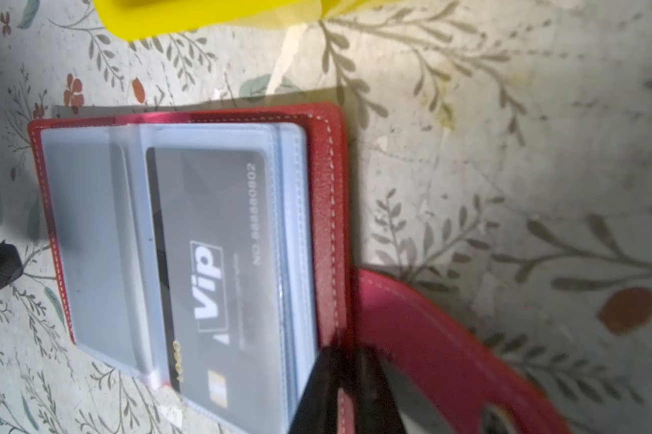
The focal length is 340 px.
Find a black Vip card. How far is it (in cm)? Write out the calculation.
Pixel: (209, 185)
Edges: (206, 149), (236, 425)
Apparent size = sqrt((236 - 206)^2 + (425 - 149)^2) = 278 px
Physical size: about 8.4 cm
Depth = focal length * physical size / apparent size = 340 * 8.4 / 278 = 10.3 cm
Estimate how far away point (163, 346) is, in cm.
12.1
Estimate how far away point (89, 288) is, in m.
0.142
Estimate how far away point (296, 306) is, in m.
0.090
